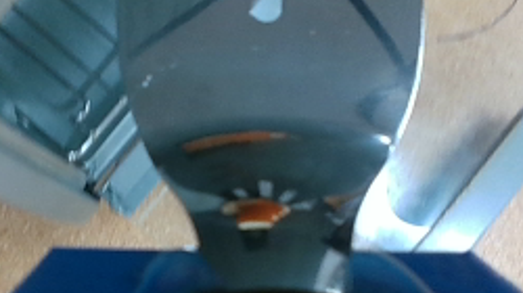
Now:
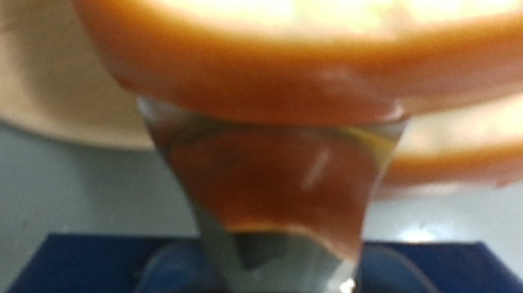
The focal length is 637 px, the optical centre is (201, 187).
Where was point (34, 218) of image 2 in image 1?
out of view
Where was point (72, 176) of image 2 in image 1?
out of view
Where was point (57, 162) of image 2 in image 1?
out of view
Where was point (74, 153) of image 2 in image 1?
out of view
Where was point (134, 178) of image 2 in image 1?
out of view
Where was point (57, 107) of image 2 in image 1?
out of view
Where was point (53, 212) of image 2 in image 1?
out of view
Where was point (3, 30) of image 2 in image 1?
out of view
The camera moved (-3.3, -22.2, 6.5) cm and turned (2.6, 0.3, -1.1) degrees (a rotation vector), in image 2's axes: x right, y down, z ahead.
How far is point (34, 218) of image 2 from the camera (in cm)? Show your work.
Match in image 1: out of view, so can't triangulate
Depth by eye ~ 13.9 cm
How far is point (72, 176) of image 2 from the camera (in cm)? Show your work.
Match in image 1: out of view, so can't triangulate
Depth by eye ~ 13.9 cm
